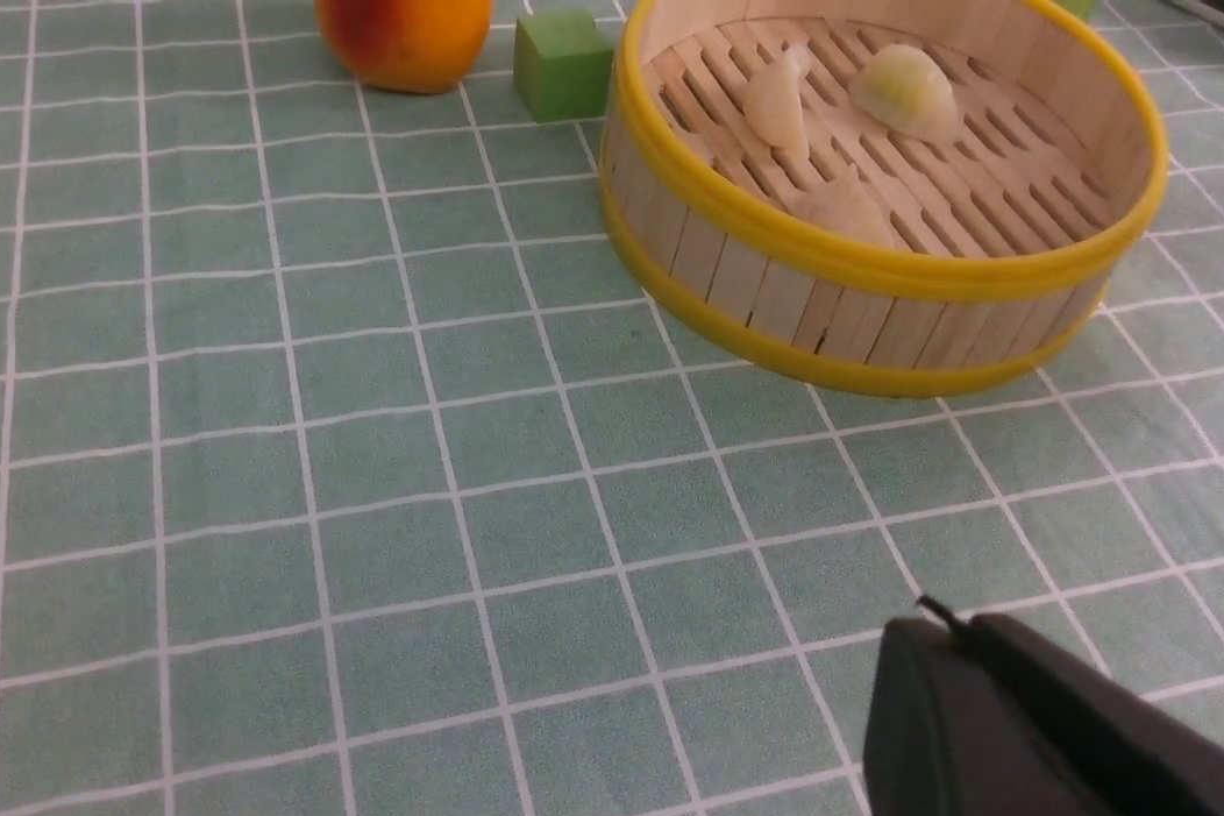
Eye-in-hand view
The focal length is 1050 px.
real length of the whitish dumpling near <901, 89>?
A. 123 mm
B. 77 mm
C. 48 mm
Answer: C
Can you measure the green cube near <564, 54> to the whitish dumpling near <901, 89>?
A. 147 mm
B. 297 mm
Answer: A
